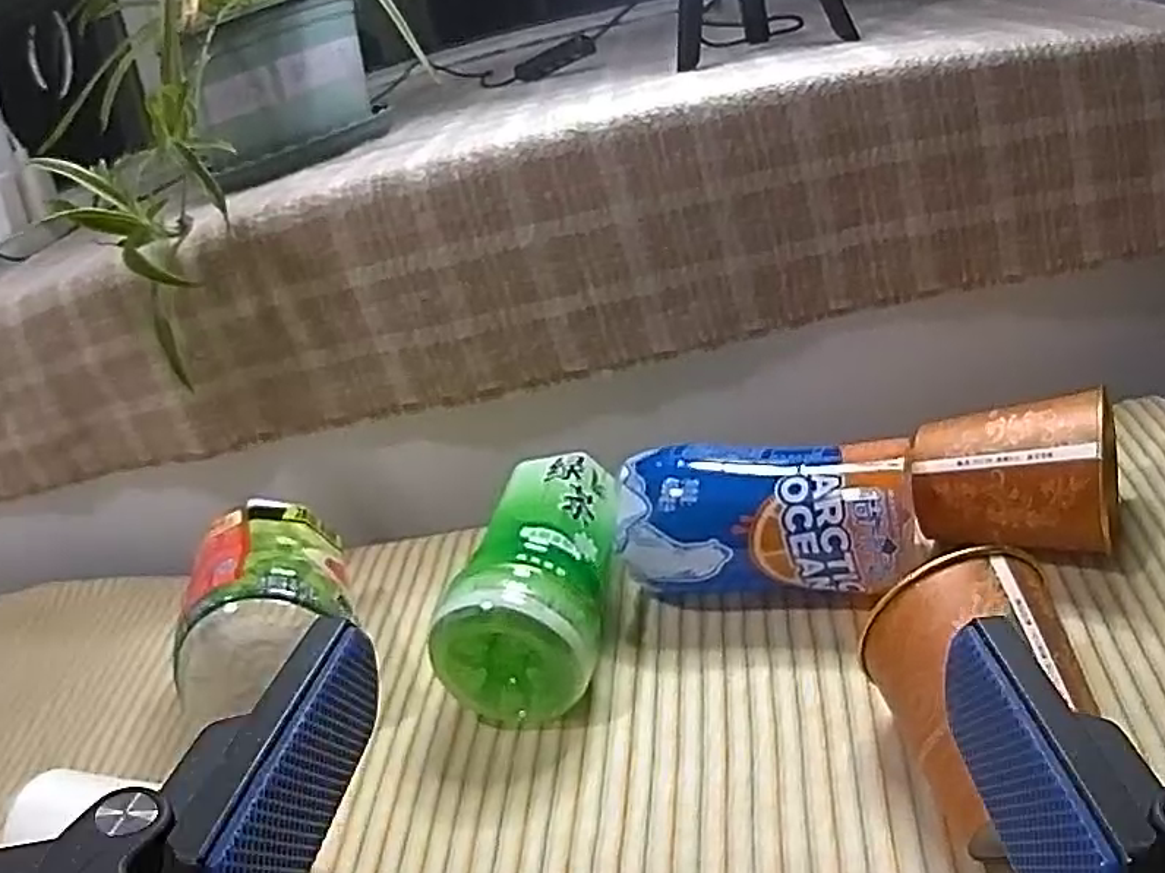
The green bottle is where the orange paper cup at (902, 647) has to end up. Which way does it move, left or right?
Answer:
Left.
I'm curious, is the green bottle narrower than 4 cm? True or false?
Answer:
False.
